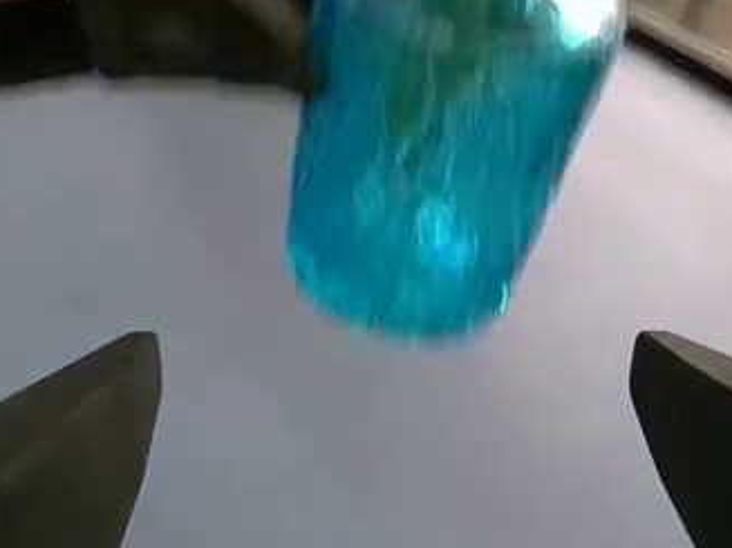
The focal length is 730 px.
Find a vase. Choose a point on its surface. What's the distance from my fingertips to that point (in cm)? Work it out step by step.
Where the fingertips would meet: at (416, 371), depth ≈ 10.9 cm
Vase: at (448, 119), depth ≈ 14.0 cm
Forward = object depth − fingertip depth = 14.0 − 10.9 = 3.1 cm
Right of the fingertips ≈ 0.9 cm
Down from the fingertips ≈ -4.3 cm
Total distance = √(forward² + right² + down²) = √(3.1² + 0.9² + (-4.3)²) = 5.4 cm
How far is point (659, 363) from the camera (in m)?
0.102
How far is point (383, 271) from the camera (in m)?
0.164
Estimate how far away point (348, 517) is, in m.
0.229
